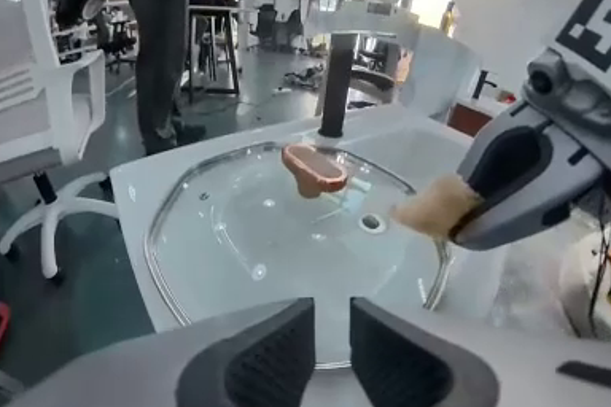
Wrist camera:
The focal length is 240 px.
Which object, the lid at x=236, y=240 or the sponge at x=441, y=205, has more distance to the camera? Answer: The lid
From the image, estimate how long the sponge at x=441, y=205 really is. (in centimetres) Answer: 4.6cm
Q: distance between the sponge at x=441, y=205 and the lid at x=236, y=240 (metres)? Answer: 0.183m
